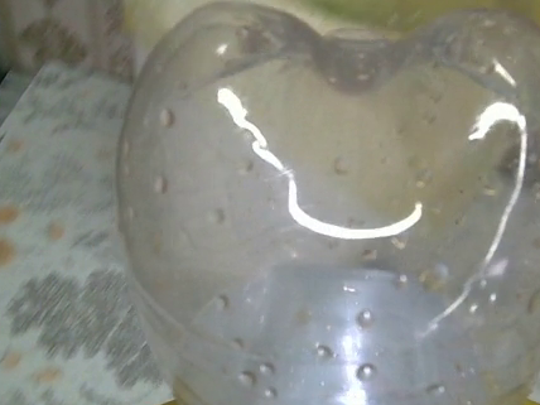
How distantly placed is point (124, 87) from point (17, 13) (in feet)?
0.399

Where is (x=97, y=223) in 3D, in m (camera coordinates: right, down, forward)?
(-0.156, 0.020, 0.466)

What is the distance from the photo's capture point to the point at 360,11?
1.399 feet

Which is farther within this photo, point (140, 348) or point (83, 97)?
point (83, 97)

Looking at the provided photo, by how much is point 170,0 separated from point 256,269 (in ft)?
0.643

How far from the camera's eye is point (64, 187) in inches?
19.03

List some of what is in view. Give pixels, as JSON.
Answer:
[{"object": "clear plastic bottle", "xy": [352, 280]}]

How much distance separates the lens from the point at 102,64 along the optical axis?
1.903 feet

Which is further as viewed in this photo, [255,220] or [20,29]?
[20,29]

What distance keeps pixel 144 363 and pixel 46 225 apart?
0.158m

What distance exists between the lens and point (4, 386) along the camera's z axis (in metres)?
0.366

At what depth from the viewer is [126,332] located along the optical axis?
40.8cm

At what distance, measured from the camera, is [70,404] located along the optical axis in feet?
1.200

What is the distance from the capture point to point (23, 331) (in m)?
0.393

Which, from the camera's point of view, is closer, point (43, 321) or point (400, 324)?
point (400, 324)

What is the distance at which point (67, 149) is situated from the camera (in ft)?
1.680

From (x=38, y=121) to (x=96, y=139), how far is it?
0.194ft

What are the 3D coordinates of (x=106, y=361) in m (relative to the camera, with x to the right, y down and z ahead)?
(-0.127, 0.125, 0.390)
